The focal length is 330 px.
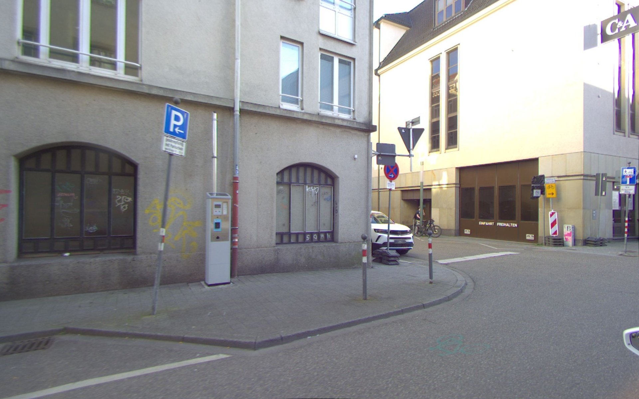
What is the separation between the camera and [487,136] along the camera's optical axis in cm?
1824

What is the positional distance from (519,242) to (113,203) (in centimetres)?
1507

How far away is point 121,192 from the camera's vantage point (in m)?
6.22

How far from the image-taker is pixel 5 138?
507 centimetres

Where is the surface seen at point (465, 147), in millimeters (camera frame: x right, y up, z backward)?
(8531, 3118, -19477)

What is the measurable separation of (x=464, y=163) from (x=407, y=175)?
4796 mm

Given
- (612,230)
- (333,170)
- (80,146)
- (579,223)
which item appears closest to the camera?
(80,146)

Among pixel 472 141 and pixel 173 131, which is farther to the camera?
pixel 472 141

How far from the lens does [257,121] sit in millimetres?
7162

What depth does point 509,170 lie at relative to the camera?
17616 mm

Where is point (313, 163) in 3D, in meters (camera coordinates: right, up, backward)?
(-0.21, 0.92, -8.20)

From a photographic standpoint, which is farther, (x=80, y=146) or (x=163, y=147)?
(x=80, y=146)

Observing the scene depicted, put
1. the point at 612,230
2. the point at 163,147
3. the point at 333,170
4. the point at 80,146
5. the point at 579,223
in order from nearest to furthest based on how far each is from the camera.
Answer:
1. the point at 163,147
2. the point at 80,146
3. the point at 333,170
4. the point at 579,223
5. the point at 612,230

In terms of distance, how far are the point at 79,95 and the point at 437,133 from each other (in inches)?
776

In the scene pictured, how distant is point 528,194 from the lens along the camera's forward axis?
50.9ft

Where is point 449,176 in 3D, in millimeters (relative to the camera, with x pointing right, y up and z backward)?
(7993, 1511, -20464)

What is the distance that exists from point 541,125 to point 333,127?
508 inches

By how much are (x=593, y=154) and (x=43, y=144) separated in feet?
64.0

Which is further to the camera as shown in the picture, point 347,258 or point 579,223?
point 579,223

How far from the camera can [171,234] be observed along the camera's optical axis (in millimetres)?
6292

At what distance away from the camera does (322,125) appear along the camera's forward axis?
26.6 feet

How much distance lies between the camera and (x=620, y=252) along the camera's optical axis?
11.6 metres

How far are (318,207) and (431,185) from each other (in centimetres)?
1544
